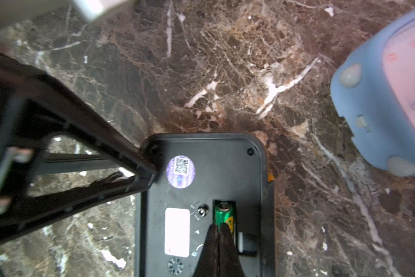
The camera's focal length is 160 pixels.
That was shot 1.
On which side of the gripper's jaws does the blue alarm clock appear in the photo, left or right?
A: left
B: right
B

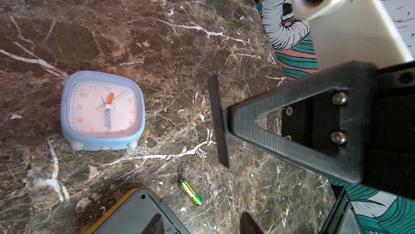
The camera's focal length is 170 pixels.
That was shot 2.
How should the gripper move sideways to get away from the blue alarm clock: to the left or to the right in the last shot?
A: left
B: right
B

